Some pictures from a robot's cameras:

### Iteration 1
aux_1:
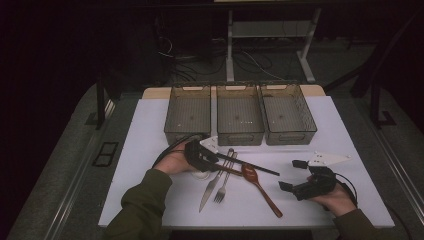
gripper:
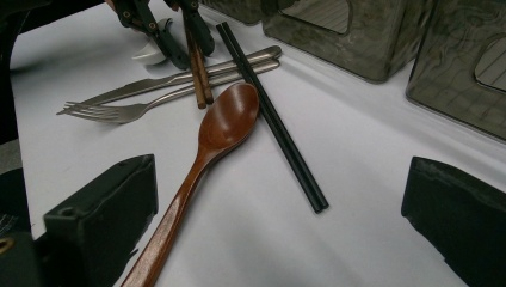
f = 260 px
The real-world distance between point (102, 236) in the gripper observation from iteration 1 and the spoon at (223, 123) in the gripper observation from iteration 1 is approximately 135 millimetres.

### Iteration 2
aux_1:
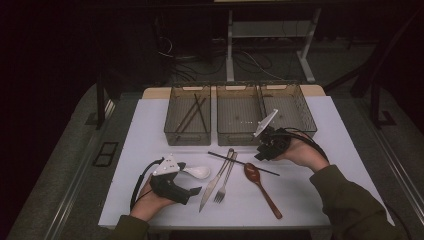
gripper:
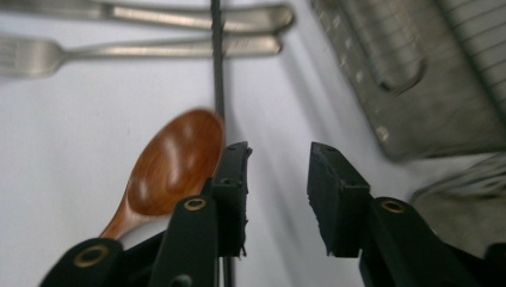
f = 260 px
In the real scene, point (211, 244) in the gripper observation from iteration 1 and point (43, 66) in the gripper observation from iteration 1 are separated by 357 millimetres, point to point.
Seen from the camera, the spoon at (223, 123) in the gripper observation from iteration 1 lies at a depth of 191 millimetres.

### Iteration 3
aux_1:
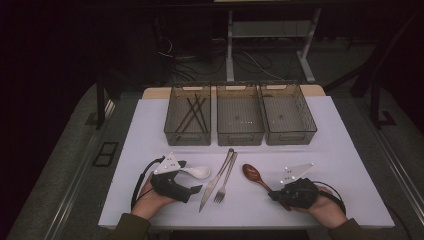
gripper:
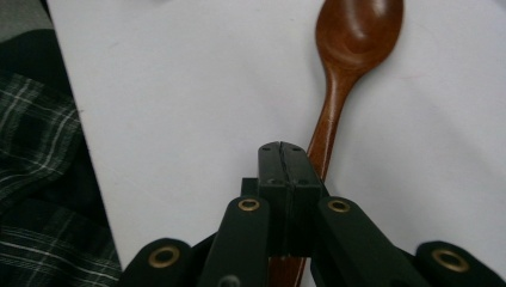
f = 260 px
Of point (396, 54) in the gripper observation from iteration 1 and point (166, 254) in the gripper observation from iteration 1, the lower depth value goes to point (166, 254) in the gripper observation from iteration 1.
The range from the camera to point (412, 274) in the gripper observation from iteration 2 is 47 millimetres.
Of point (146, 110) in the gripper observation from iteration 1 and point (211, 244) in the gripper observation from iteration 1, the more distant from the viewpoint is point (146, 110) in the gripper observation from iteration 1.
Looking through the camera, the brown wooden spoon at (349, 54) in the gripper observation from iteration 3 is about 109 millimetres away.
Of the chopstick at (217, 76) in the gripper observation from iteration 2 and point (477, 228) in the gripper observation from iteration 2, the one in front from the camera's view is point (477, 228) in the gripper observation from iteration 2.
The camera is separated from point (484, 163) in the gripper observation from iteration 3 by 108 millimetres.
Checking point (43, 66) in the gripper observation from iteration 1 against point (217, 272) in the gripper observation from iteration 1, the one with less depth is point (217, 272) in the gripper observation from iteration 1.
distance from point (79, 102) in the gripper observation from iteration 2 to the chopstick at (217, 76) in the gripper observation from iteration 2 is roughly 83 millimetres
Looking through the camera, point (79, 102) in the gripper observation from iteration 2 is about 151 millimetres away.
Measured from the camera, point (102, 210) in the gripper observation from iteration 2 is 143 millimetres away.
